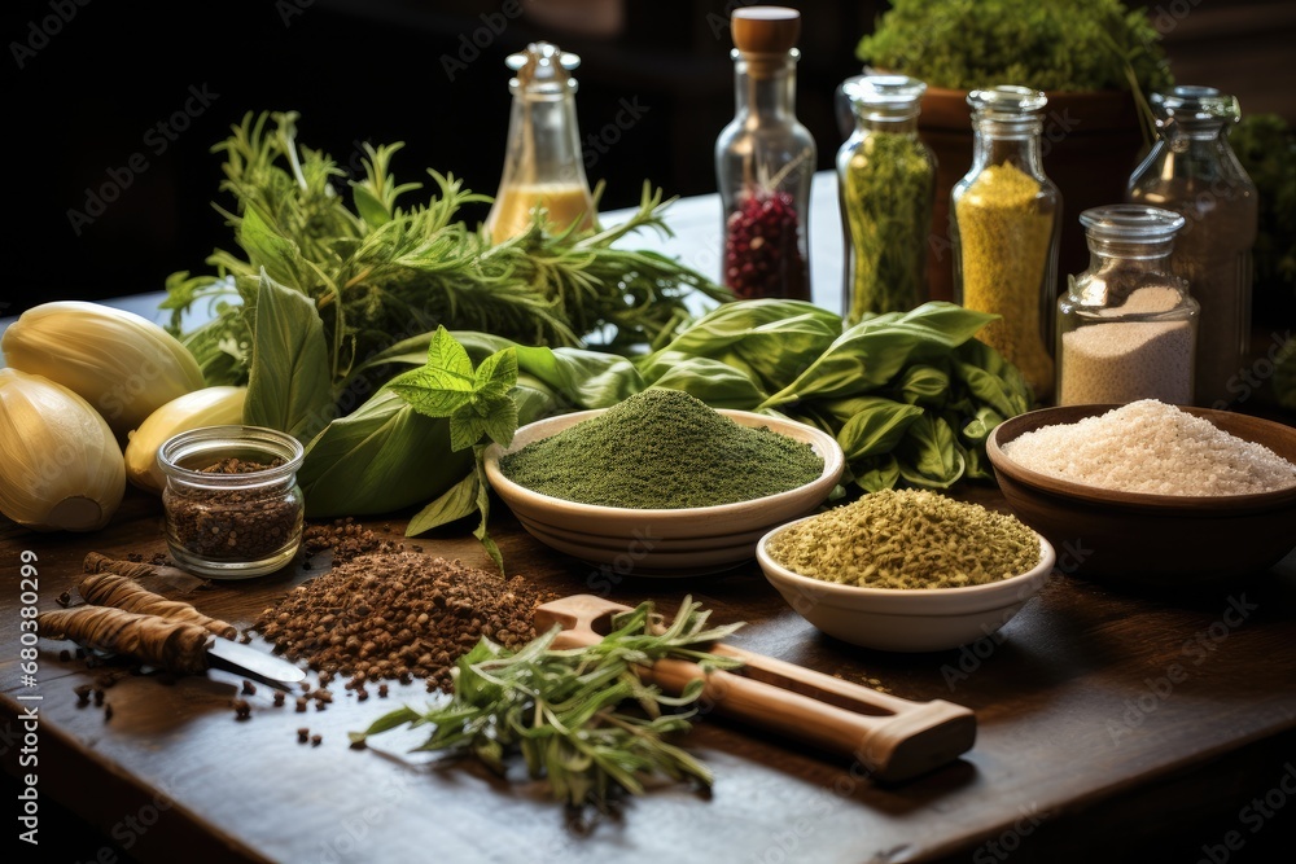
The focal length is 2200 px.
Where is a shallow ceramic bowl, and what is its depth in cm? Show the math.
Pixel: (661, 526)
Edge pixels: (519, 521), (827, 498)
Size in pixels = √((827 − 519)² + (521 − 498)²) = 309 px
True size ≈ 13.1 cm
Depth = focal length × true size ÷ size in pixels = 2200 × 13.1 ÷ 309 = 93.3 cm
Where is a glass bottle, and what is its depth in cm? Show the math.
Pixel: (1207, 227)
Edge pixels: (1186, 87), (1227, 403)
Size in pixels = √((1227 − 1186)² + (403 − 87)²) = 319 px
True size ≈ 16.2 cm
Depth = focal length × true size ÷ size in pixels = 2200 × 16.2 ÷ 319 = 111.7 cm
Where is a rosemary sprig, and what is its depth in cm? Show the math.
Pixel: (576, 706)
Edge pixels: (354, 737), (739, 663)
Size in pixels = √((739 − 354)² + (737 − 663)²) = 392 px
True size ≈ 14.3 cm
Depth = focal length × true size ÷ size in pixels = 2200 × 14.3 ÷ 392 = 80.3 cm
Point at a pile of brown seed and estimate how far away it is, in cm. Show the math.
Pixel: (398, 617)
Edge pixels: (253, 627), (554, 596)
Size in pixels = √((554 − 253)² + (627 − 596)²) = 303 px
True size ≈ 12.2 cm
Depth = focal length × true size ÷ size in pixels = 2200 × 12.2 ÷ 303 = 88.6 cm
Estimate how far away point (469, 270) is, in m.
1.10
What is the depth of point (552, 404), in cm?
105.7
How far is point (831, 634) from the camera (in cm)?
87.6
